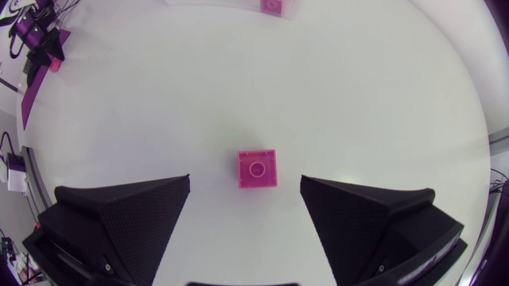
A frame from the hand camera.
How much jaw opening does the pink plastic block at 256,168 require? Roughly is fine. 32 mm
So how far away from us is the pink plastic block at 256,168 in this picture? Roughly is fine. The pink plastic block at 256,168 sits about 150 mm away.
